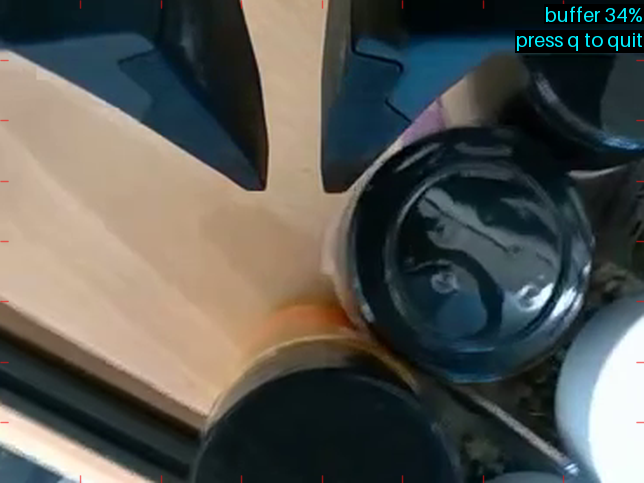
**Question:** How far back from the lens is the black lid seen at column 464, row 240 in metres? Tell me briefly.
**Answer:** About 0.091m.

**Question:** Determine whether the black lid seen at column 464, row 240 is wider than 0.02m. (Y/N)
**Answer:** Y

